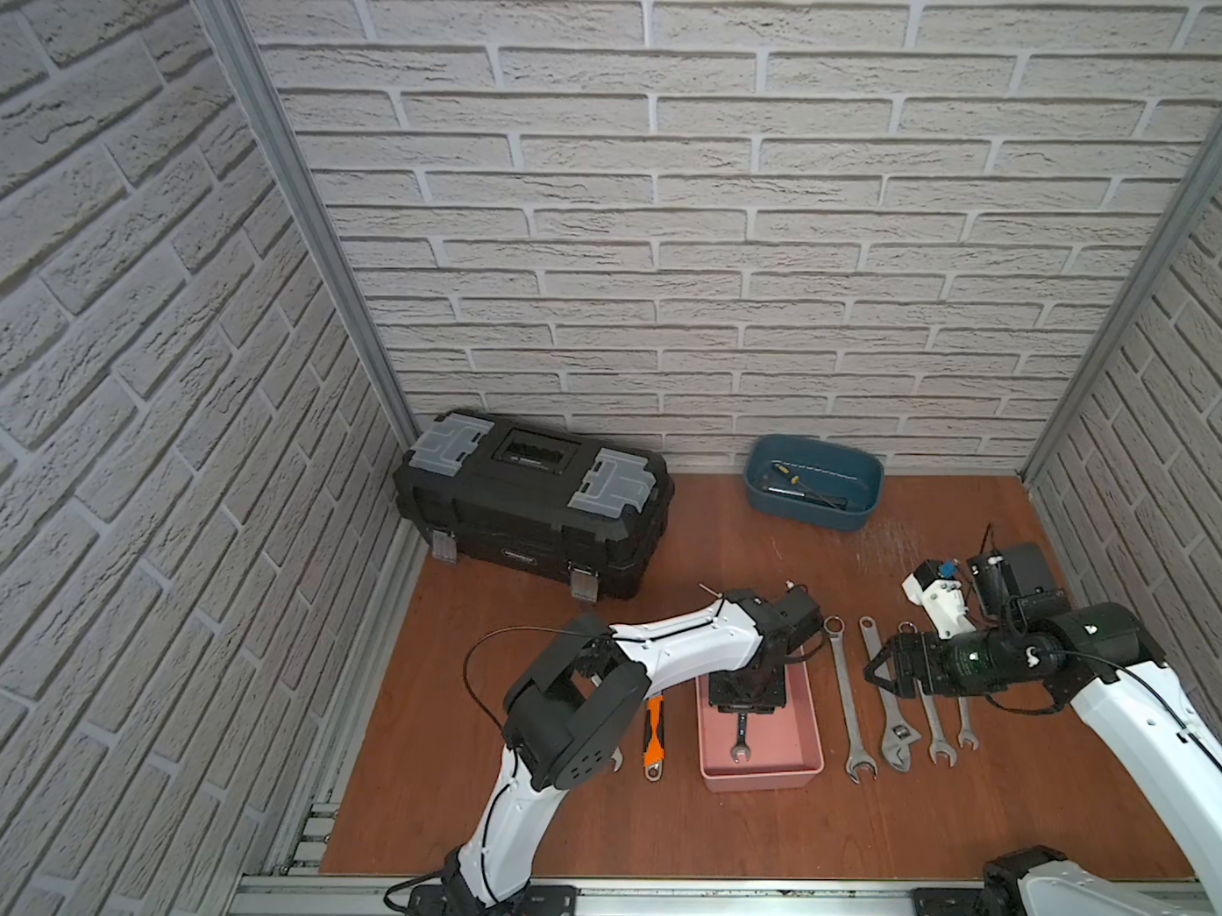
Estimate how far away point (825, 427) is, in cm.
119.1
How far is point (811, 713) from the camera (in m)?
0.838
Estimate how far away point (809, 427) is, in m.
1.192
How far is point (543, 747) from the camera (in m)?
0.535
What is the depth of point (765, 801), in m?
0.848
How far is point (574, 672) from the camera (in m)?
0.537
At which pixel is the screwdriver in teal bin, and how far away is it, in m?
(782, 480), 1.208 m
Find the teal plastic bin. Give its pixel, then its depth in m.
(823, 481), 1.214 m
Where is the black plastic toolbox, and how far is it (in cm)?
(618, 502), 93.8 cm
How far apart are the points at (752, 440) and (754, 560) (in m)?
0.248
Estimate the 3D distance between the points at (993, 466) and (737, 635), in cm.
86.1
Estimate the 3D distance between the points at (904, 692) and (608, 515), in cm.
47.5
